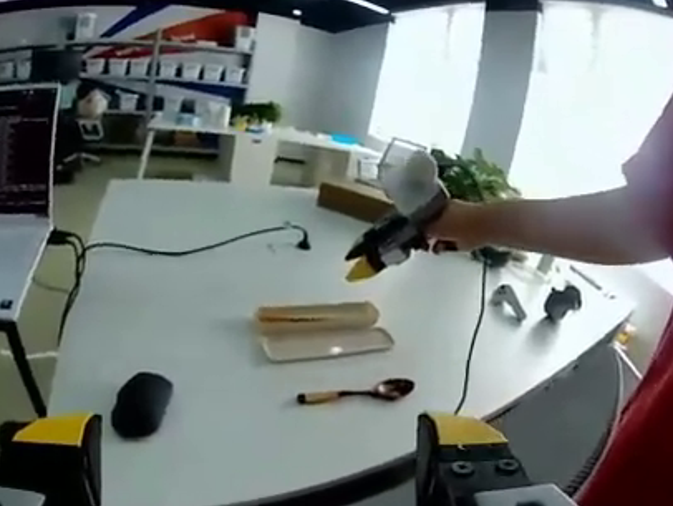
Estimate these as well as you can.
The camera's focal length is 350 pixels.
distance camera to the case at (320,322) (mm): 606
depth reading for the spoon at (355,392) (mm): 484
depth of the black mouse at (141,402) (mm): 329
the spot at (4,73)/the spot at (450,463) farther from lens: spot at (4,73)
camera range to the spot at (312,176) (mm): 4285
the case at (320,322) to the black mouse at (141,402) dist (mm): 340
